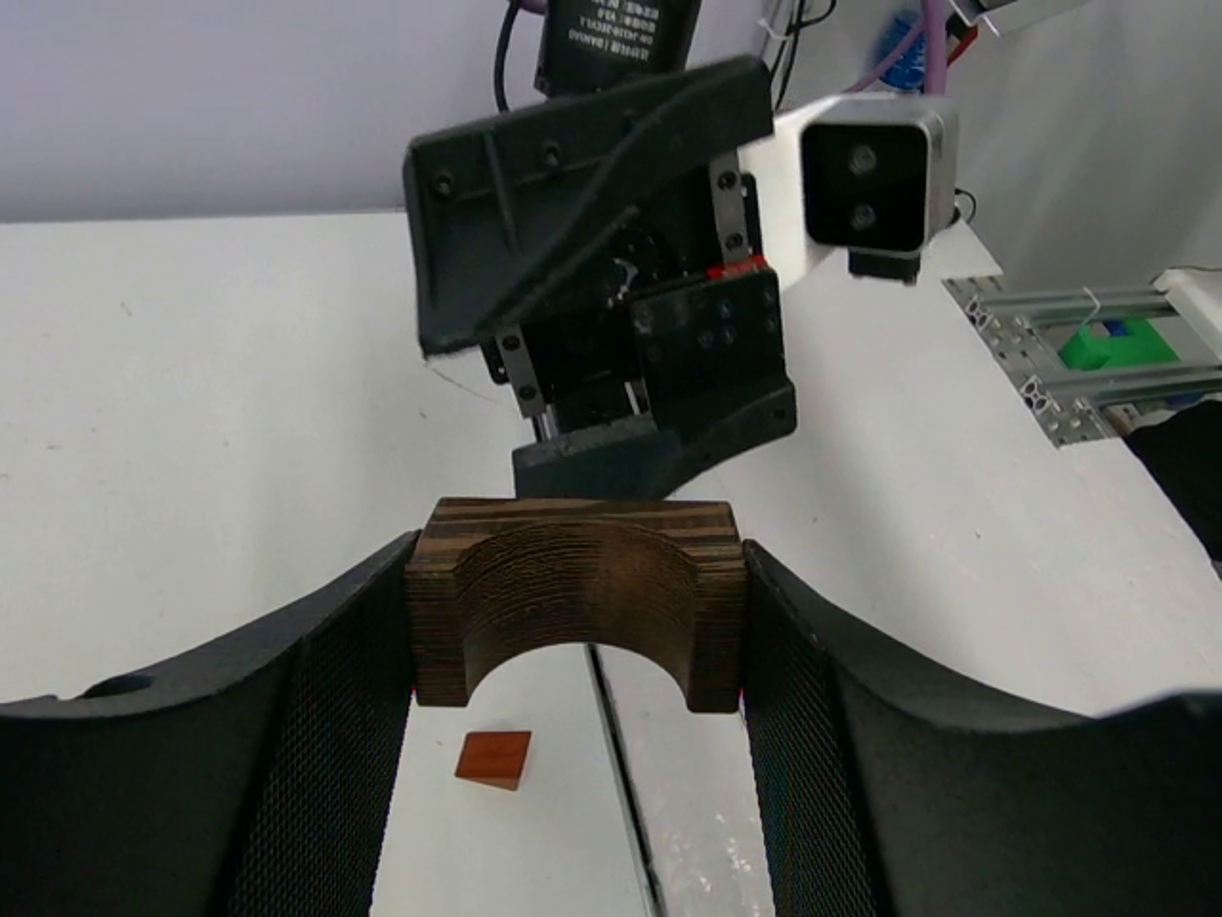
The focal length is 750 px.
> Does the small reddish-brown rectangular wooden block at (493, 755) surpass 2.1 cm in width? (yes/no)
yes
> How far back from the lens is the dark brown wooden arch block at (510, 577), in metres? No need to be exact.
Close to 0.14 m.
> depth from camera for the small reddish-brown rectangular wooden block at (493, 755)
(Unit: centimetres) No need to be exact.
It's roughly 49 cm from the lens.
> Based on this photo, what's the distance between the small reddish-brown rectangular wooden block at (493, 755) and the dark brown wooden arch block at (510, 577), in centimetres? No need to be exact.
Looks like 39 cm.
